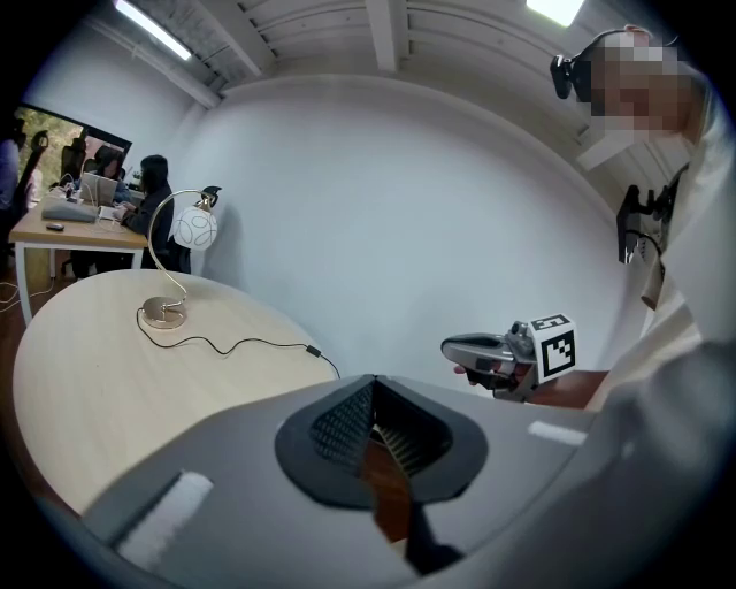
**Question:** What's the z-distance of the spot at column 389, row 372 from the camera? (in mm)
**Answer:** About 1065 mm

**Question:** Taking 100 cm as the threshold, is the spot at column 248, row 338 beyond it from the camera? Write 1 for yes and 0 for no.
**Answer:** 0

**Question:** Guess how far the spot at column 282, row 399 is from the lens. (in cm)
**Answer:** About 7.2 cm

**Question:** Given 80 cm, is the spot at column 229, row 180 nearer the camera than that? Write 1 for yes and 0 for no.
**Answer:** 0

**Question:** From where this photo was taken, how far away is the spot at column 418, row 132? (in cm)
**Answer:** About 95.5 cm

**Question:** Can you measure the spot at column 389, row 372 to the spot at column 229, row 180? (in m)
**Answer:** About 2.169 m

